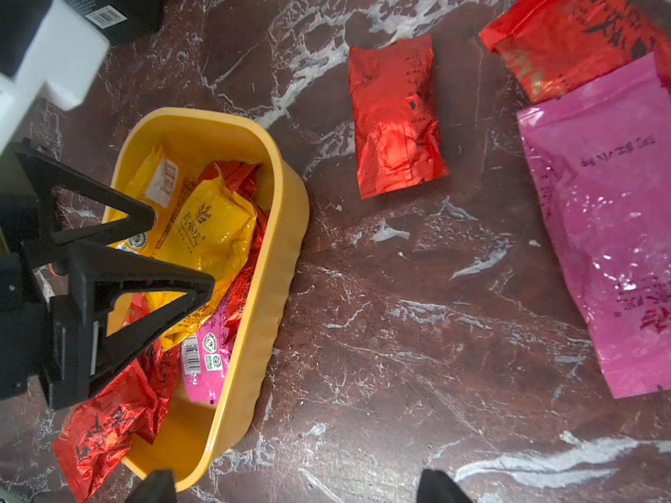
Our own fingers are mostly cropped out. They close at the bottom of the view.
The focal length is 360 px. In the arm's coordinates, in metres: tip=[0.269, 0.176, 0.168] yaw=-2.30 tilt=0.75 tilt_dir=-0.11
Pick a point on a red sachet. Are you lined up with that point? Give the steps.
Red sachet: pixel (399, 159)
Going straight down, the gripper lands at: (410, 396)
Offset right in the image ≈ 0.004 m
Offset up in the image ≈ 0.139 m
Image right, in the arm's axes = (cos(yaw), sin(yaw)) = (cos(-2.30), sin(-2.30)) = (-0.666, -0.746)
Image up, in the arm's axes = (-sin(yaw), cos(yaw)) = (0.746, -0.666)
Move = offset right × image right + offset up × image up = 0.004 × (-0.666, -0.746) + 0.139 × (0.746, -0.666) = (0.101, -0.096) m
Goal = tip + move = (0.269, 0.176) + (0.101, -0.096) = (0.370, 0.080) m
Length of the move = √(0.101² + (-0.096)²) = 0.139 m
Lined up (within 0.02 m)? 0.139 ≥ 0.02, so no
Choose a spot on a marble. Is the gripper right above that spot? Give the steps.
Marble: pixel (435, 366)
Going straight down, the gripper lands at: (410, 396)
Offset right in the image ≈ 0.016 m
Offset up in the image ≈ 0.020 m
Image right, in the arm's axes = (cos(yaw), sin(yaw)) = (cos(-2.30), sin(-2.30)) = (-0.666, -0.746)
Image up, in the arm's axes = (-sin(yaw), cos(yaw)) = (0.746, -0.666)
Move = offset right × image right + offset up × image up = 0.016 × (-0.666, -0.746) + 0.020 × (0.746, -0.666) = (0.004, -0.025) m
Goal = tip + move = (0.269, 0.176) + (0.004, -0.025) = (0.273, 0.151) m
Length of the move = √(0.004² + (-0.025)²) = 0.025 m
Lined up (within 0.02 m)? 0.025 ≥ 0.02, so no
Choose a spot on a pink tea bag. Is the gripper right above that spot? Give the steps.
Pink tea bag: pixel (632, 214)
Going straight down, the gripper lands at: (410, 396)
Offset right in the image ≈ 0.106 m
Offset up in the image ≈ 0.087 m
Image right, in the arm's axes = (cos(yaw), sin(yaw)) = (cos(-2.30), sin(-2.30)) = (-0.666, -0.746)
Image up, in the arm's axes = (-sin(yaw), cos(yaw)) = (0.746, -0.666)
Move = offset right × image right + offset up × image up = 0.106 × (-0.666, -0.746) + 0.087 × (0.746, -0.666) = (-0.006, -0.137) m
Goal = tip + move = (0.269, 0.176) + (-0.006, -0.137) = (0.263, 0.039) m
Length of the move = √((-0.006)² + (-0.137)²) = 0.137 m
Lined up (within 0.02 m)? 0.137 ≥ 0.02, so no
